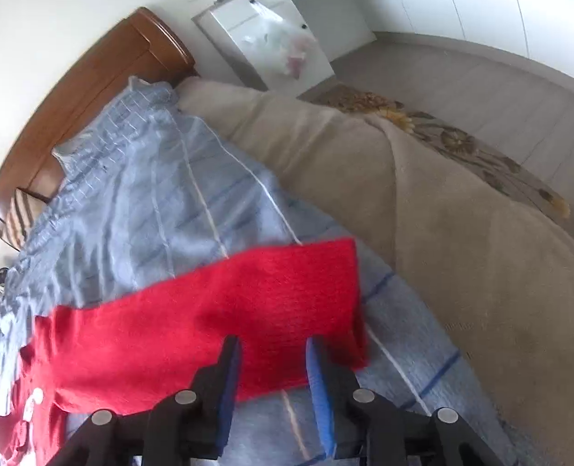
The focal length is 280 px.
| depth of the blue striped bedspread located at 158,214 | 0.258 m. |
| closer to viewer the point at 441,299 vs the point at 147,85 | The point at 441,299. |
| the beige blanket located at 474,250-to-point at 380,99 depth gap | 1.084 m. |
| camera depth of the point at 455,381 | 0.083 m. |
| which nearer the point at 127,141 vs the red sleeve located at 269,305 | The red sleeve located at 269,305. |
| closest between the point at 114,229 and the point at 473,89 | The point at 114,229. |
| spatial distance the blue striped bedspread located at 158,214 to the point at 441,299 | 0.250 m. |
